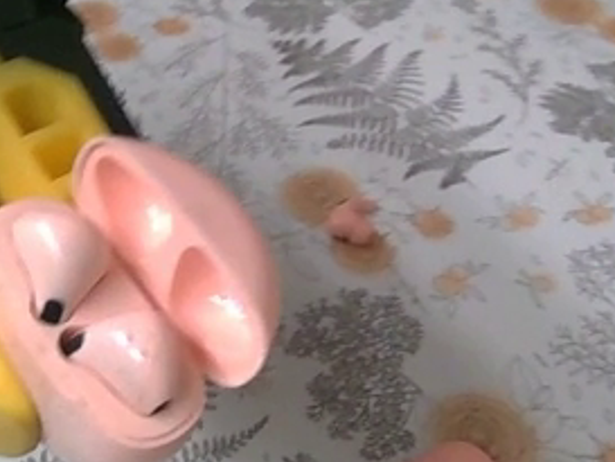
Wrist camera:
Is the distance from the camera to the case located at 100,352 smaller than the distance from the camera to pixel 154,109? yes
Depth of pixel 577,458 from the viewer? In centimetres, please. 35.0 centimetres
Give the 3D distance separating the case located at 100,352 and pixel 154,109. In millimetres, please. 374 millimetres
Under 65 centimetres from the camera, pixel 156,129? yes
